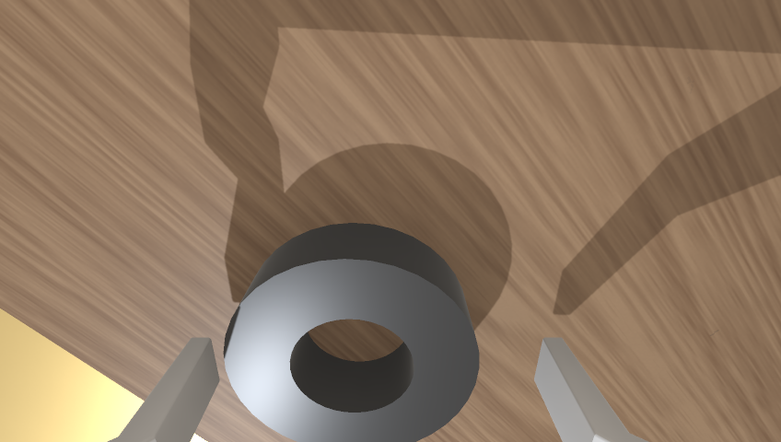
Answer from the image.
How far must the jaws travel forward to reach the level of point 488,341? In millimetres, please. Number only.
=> 13
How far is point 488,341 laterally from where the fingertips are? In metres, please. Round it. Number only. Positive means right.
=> 0.03
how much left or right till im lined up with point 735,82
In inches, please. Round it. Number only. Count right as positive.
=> 3
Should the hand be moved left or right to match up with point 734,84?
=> right
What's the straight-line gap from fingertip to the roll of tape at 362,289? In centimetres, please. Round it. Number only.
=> 3
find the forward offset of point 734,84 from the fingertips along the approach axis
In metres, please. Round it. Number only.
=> 0.01
